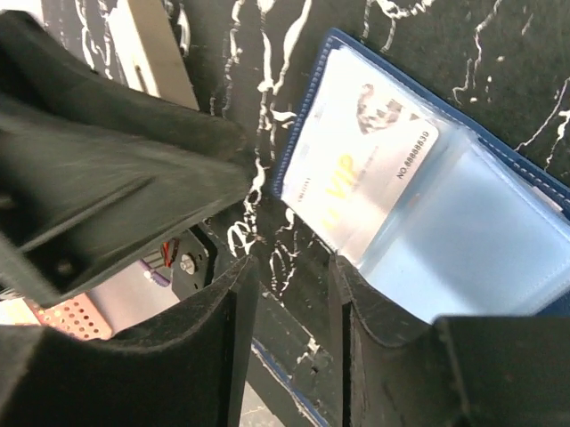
What is the depth value of the spot at pixel (120, 350)? Tell me briefly.
Looks like 1.7 in.
Measure how much further back the spot at pixel (96, 205) is relative to the spot at pixel (240, 332). Tell me briefly.
Estimated 1.0 in.
Can you tell how far the spot at pixel (525, 139) is from the camera? Answer in a sentence.
It's about 5.4 in away.
From the camera's point of view, how much farther is the spot at pixel (117, 329) than the spot at pixel (409, 96)? Answer in a sentence.
It's 19.7 in deeper.
How far is the spot at pixel (181, 201) from me, looking through this camera? Tell me briefly.
5.9 in, roughly.
What's the distance between the spot at pixel (120, 350) and the spot at pixel (525, 139)? Answer in a sentence.
I'd say 5.8 in.
